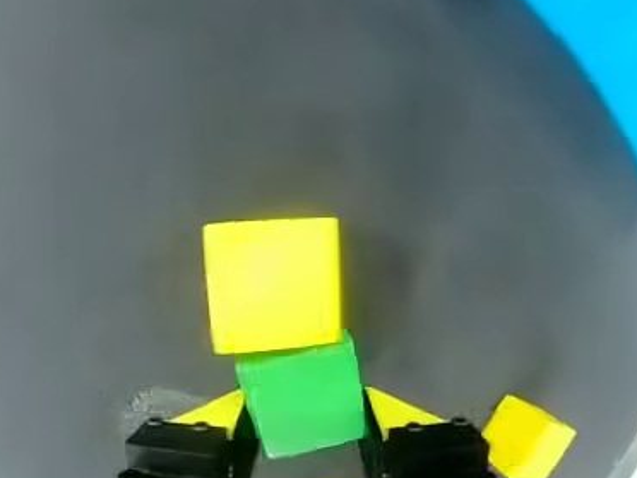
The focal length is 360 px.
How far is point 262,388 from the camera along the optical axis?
84 millimetres

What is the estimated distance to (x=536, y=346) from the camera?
12.8 cm

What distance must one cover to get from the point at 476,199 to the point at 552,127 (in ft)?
0.178

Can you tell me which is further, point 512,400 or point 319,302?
point 512,400

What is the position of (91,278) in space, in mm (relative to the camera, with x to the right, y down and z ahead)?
(-70, 11, 95)

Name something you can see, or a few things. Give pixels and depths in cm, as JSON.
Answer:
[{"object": "green cube", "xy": [297, 386], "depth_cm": 8.5}, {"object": "yellow cube", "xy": [273, 283], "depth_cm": 8.0}]

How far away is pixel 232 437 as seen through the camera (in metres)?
0.077

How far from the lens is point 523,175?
0.122 meters

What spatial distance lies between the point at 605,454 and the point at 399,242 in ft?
0.734

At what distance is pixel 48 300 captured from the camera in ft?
0.302

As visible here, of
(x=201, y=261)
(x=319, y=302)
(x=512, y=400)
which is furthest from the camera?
(x=512, y=400)

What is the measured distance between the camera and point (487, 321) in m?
0.122

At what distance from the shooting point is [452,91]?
114 mm

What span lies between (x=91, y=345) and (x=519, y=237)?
0.509ft

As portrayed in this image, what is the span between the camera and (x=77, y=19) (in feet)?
0.288

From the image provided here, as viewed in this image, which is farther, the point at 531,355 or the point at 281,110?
the point at 531,355

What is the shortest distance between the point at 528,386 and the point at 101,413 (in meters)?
0.169

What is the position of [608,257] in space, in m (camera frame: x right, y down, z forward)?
(0.142, 0.006, 0.135)
